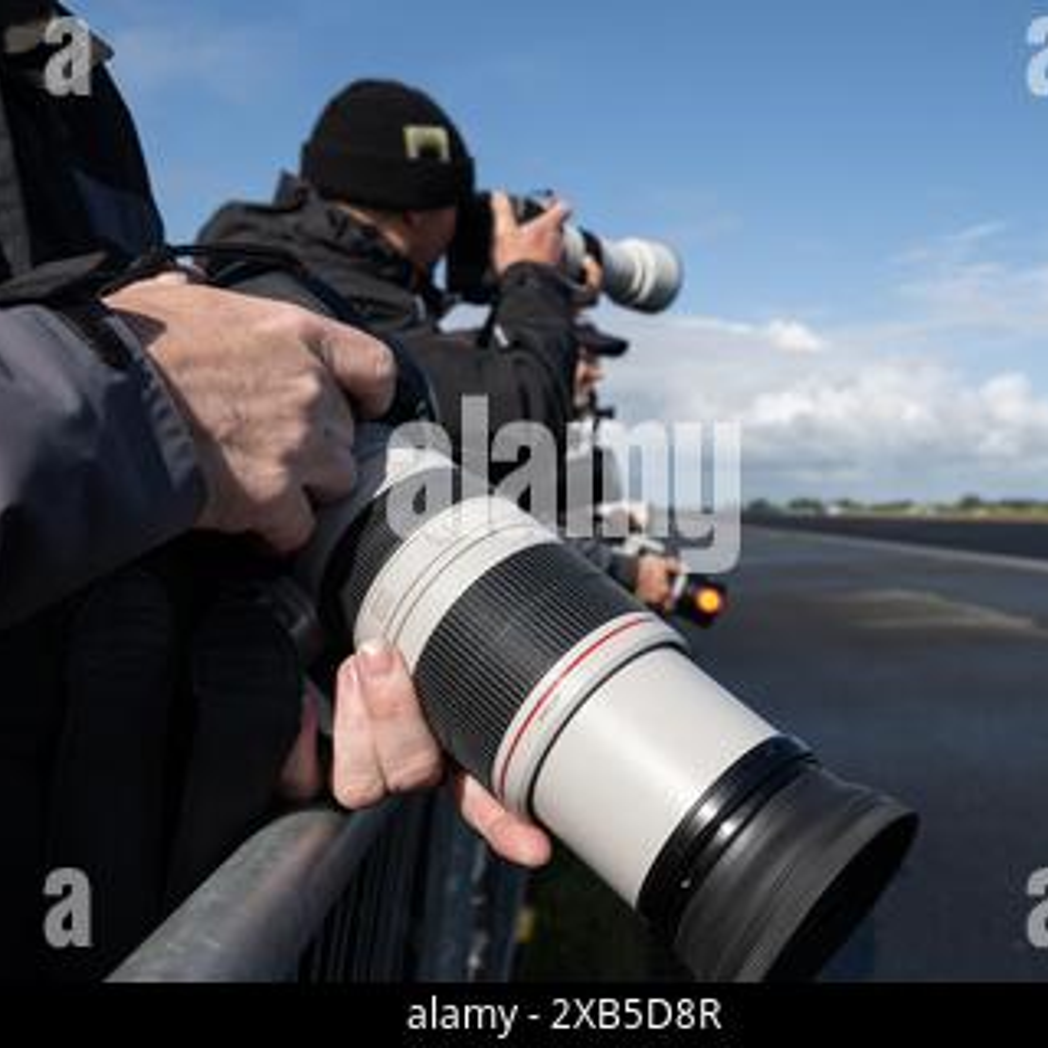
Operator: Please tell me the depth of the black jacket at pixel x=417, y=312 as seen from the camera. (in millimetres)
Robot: 2769
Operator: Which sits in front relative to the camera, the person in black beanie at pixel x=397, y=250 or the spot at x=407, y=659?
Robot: spot at x=407, y=659
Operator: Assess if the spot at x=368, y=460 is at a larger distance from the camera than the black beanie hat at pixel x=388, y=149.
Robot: no
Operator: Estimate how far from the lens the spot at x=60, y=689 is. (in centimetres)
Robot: 168
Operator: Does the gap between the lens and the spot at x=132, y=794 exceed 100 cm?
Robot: yes
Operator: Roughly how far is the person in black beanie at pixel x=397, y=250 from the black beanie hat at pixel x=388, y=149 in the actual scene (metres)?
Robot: 0.14
